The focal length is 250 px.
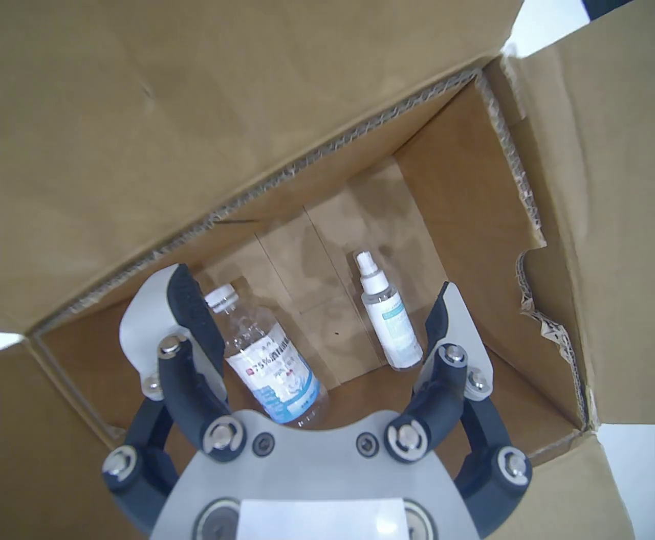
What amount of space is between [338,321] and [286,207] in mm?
153

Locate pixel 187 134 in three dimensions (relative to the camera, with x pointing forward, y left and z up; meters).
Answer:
(0.079, 0.044, 0.046)

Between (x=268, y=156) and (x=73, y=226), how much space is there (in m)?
0.08

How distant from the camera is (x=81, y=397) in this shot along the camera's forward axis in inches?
5.95

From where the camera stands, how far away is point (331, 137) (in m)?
0.11

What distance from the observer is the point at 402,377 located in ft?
0.91

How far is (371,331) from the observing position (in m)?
0.30

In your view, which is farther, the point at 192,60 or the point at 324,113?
the point at 324,113

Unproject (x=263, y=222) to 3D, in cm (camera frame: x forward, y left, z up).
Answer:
(23.5, 5.3, 4.8)

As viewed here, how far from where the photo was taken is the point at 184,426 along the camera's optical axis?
2.42 inches

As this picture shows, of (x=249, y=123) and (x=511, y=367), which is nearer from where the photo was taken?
(x=249, y=123)

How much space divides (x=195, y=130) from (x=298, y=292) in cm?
22.4

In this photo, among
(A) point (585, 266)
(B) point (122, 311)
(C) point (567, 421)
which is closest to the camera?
(A) point (585, 266)

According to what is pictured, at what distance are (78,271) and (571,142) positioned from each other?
23.8cm

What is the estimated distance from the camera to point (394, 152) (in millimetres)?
240

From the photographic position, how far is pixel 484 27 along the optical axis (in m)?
0.08

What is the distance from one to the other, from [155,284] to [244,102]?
7.5 centimetres

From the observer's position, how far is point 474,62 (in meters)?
0.10

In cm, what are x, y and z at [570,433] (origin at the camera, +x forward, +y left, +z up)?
(14.8, -17.2, -11.0)

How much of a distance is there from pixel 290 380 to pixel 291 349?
0.107 feet

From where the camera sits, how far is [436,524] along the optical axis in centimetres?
4.4

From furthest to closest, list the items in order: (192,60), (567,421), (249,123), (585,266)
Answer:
(567,421) → (585,266) → (249,123) → (192,60)
